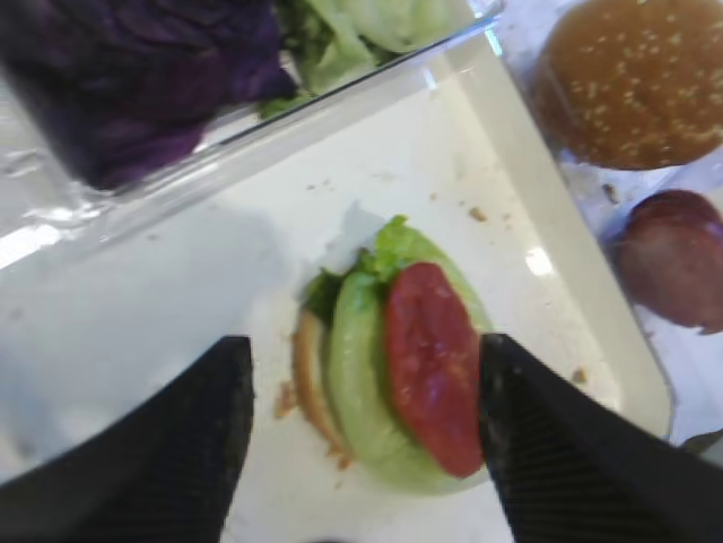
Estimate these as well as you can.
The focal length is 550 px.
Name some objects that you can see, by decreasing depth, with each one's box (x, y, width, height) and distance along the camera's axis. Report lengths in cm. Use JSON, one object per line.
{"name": "white tray", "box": [495, 0, 228, 443], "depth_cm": 33.4}
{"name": "white tray", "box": [0, 33, 671, 510], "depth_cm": 27.6}
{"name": "brown burger bun", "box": [532, 0, 191, 170], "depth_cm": 25.5}
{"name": "green lettuce leaf", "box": [342, 0, 116, 53], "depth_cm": 24.8}
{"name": "clear plastic container", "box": [495, 0, 228, 442], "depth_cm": 24.5}
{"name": "green lettuce leaf", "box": [276, 0, 102, 95], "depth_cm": 23.3}
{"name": "green lettuce leaf", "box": [258, 90, 57, 30], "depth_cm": 22.3}
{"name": "green lettuce leaf", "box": [360, 216, 133, 117], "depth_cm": 21.8}
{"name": "green lettuce leaf", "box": [304, 268, 41, 60], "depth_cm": 21.6}
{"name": "brown burger bun", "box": [294, 309, 57, 158], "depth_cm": 21.4}
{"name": "red tomato slice", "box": [386, 264, 98, 215], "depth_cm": 20.5}
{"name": "green lettuce leaf", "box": [328, 273, 156, 221], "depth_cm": 20.0}
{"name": "purple cabbage", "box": [0, 0, 296, 189], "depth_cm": 18.1}
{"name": "clear plastic container", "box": [0, 0, 504, 267], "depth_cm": 15.0}

